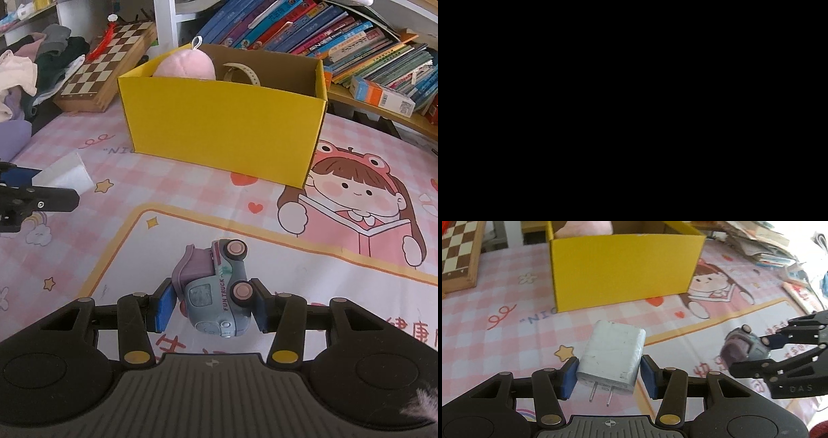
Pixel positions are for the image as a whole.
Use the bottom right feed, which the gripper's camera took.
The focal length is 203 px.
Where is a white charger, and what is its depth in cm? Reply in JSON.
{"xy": [612, 357], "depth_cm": 13.5}
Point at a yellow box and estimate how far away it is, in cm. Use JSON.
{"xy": [624, 270], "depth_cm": 28.3}
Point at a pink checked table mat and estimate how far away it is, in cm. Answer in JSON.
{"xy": [475, 330], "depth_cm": 25.7}
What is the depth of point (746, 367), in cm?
16.6
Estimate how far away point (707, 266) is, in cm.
46.1
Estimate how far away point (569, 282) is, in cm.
26.8
